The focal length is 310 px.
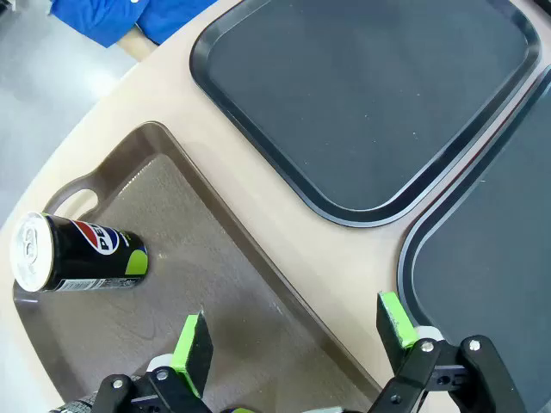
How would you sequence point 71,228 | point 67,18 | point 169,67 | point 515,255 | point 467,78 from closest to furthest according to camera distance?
1. point 71,228
2. point 515,255
3. point 467,78
4. point 169,67
5. point 67,18

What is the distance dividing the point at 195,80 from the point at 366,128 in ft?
0.544

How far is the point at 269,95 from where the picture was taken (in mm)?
267

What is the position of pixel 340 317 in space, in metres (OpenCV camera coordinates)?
(0.051, 0.084, 0.233)

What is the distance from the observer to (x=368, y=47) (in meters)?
0.258

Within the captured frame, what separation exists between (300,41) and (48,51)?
61.89 inches

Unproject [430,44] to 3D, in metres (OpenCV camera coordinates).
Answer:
(0.151, -0.162, 0.249)

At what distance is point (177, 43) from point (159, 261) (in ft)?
0.759

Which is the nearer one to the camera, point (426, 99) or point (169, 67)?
point (426, 99)

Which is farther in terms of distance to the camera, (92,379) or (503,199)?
(92,379)

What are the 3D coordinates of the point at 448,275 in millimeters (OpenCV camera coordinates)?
(139, 53, 222)

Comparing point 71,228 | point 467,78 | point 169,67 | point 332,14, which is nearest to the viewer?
point 71,228

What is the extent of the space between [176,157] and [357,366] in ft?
0.765

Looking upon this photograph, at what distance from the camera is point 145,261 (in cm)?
25.3

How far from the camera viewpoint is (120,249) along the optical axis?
0.715 feet

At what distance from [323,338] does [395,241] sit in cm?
9.4

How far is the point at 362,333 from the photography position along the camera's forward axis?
0.228 m

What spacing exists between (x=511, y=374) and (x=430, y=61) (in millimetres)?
303

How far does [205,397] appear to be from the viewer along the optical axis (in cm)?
23.7

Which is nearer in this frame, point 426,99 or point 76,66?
point 426,99

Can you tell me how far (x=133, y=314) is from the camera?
0.258 meters

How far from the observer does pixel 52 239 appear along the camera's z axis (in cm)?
15.0

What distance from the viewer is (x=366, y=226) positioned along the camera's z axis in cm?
23.4
